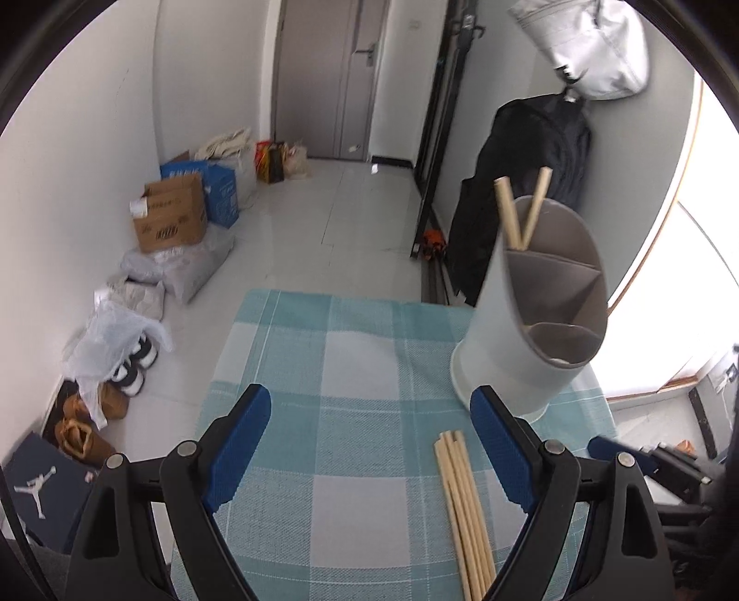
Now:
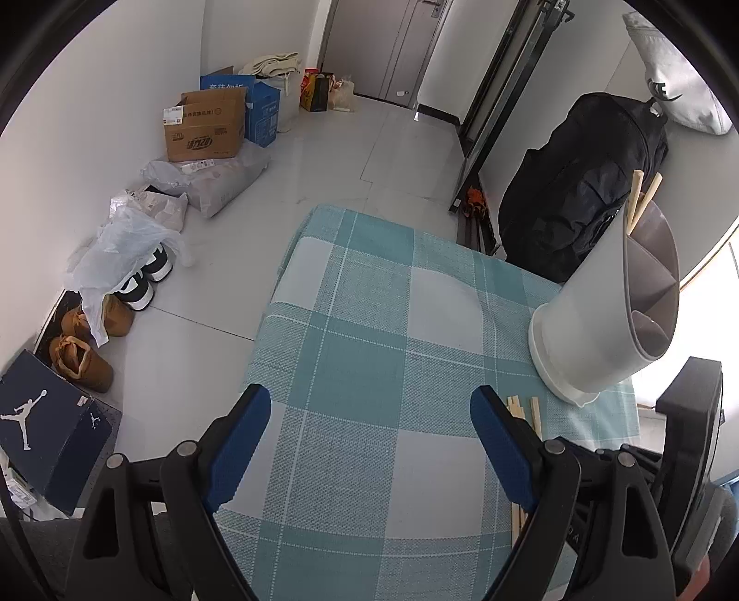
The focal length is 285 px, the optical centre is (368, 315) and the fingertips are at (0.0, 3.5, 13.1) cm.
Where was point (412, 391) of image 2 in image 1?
[326, 441]
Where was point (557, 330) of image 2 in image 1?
[469, 362]
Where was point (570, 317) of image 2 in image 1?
[476, 347]
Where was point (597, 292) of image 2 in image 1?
[490, 317]
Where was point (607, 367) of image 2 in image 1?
[524, 386]
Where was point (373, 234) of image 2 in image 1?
[294, 309]
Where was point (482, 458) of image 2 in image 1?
[403, 494]
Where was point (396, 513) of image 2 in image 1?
[317, 545]
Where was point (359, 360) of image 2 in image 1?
[278, 420]
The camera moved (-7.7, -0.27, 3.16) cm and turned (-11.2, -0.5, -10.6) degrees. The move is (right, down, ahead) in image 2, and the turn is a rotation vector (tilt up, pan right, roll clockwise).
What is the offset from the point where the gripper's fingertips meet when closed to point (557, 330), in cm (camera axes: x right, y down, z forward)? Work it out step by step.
Match in image 1: (469, 362)
Lens distortion: too large to triangulate
Estimated depth: about 20.4 cm
Right of the camera: about 16.1 cm
Down from the camera: about 1.3 cm
Offset = (right, down, depth) - fingertips = (16.1, 1.3, 20.4) - (0.0, 3.5, 13.1) = (16.1, -2.2, 7.3) cm
Between the fingers? no
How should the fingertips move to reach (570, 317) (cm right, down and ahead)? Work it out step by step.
Match in image 1: (476, 347)
Lens distortion: too large to triangulate
Estimated depth: about 18.9 cm
Right of the camera: about 16.4 cm
Down from the camera: about 0.2 cm
Offset = (right, down, depth) - fingertips = (16.4, 0.2, 18.9) - (0.0, 3.5, 13.1) = (16.4, -3.3, 5.8) cm
Between the fingers? no
